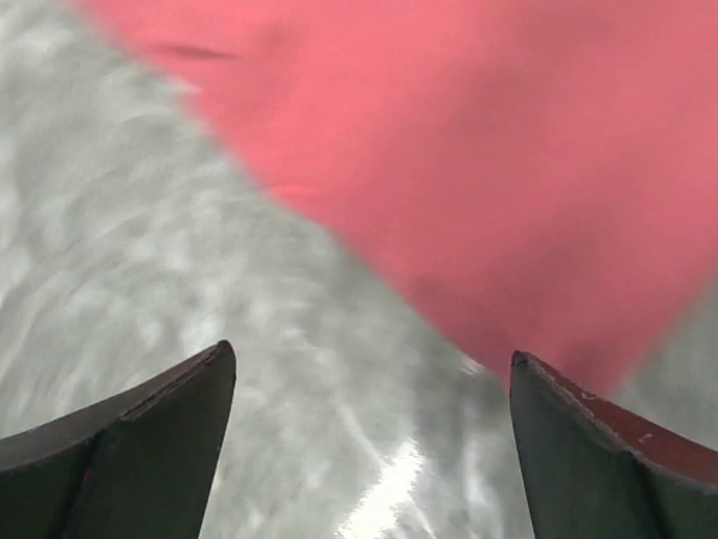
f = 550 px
The range offset of point (49, 330) beyond point (544, 138) is 0.081 metres.
The Euclidean distance from point (666, 140) to point (363, 17) measures 0.154 metres.
The depth of point (666, 140) is 0.223 metres.
